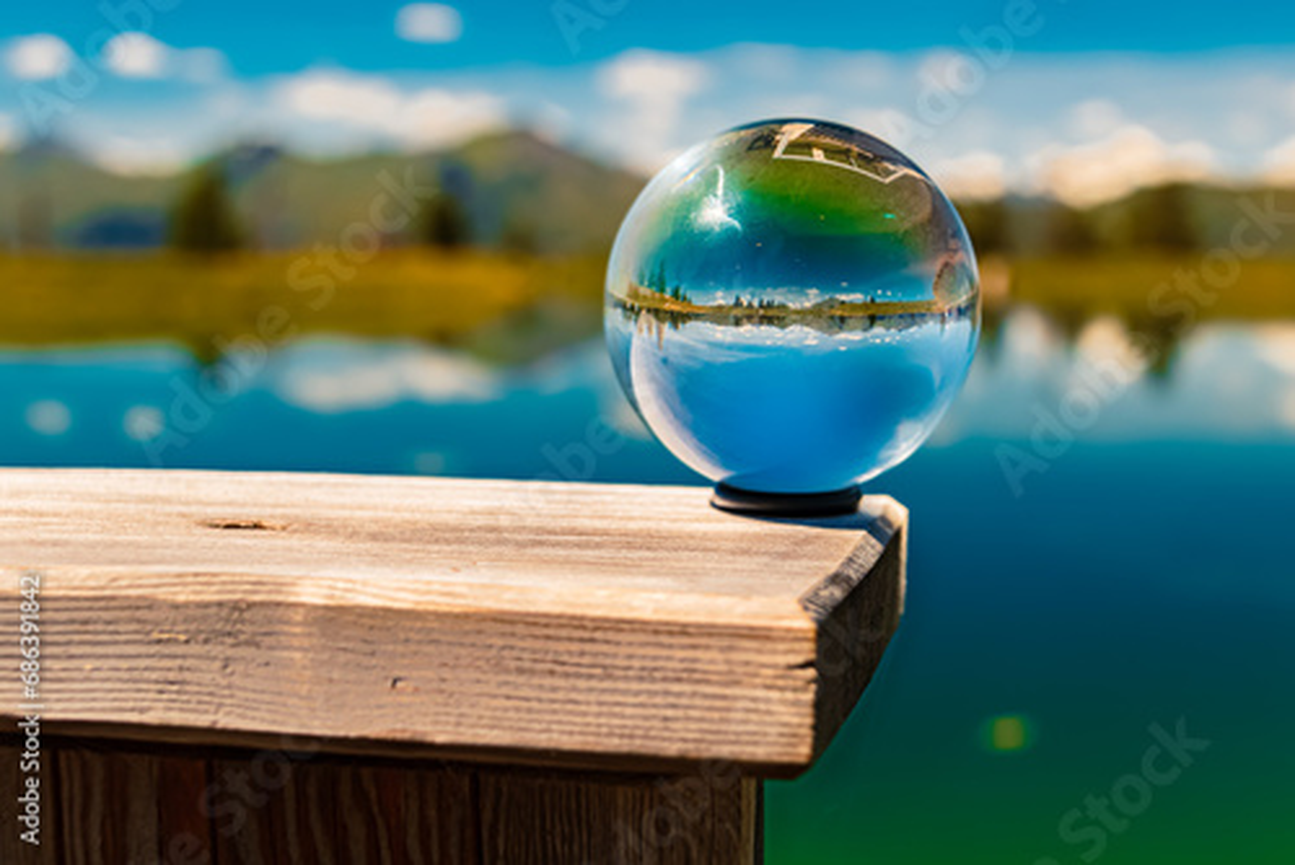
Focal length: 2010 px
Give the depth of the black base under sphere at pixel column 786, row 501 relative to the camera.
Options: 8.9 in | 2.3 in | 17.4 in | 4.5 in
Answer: 17.4 in
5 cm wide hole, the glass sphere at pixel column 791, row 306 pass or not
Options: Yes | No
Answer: No
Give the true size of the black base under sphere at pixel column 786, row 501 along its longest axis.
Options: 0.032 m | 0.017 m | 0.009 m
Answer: 0.032 m
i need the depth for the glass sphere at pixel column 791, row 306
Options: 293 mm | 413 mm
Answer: 413 mm
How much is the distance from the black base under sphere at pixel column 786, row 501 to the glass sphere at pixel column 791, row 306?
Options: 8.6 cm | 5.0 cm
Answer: 5.0 cm
